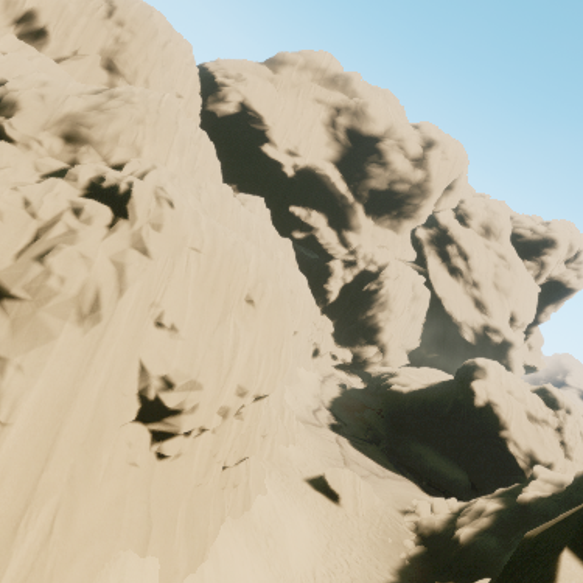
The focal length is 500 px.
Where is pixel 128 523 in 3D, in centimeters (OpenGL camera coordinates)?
(-429, -632, -1483)

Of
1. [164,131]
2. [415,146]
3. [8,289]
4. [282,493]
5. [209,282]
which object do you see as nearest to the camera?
[8,289]

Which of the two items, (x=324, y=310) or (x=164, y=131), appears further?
(x=324, y=310)

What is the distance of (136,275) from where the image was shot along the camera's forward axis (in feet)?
53.3

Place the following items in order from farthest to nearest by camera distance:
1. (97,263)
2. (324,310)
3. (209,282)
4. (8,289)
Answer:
(324,310) > (209,282) > (97,263) > (8,289)

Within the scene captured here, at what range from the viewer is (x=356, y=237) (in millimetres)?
65873

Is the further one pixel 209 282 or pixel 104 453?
pixel 209 282

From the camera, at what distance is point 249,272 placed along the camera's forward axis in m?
20.0

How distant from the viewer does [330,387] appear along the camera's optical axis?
5575cm

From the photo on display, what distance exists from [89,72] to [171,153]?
21026mm

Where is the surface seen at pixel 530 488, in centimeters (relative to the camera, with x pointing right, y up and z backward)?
(1444, -1186, -2831)

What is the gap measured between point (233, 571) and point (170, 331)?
8621 millimetres

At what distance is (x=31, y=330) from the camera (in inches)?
570

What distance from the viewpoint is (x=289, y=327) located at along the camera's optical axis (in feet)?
71.0

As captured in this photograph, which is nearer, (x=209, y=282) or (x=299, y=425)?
(x=209, y=282)

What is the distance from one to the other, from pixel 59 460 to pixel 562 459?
39656 millimetres

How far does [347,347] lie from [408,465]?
2664 cm

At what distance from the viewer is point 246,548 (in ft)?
68.1

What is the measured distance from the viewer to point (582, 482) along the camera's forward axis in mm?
25266

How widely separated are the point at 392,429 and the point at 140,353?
35344mm

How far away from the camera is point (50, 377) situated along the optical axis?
13553 millimetres

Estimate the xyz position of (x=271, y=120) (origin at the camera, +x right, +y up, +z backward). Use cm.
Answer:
(-215, 2197, -6421)

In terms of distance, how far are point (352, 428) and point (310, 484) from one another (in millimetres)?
15585
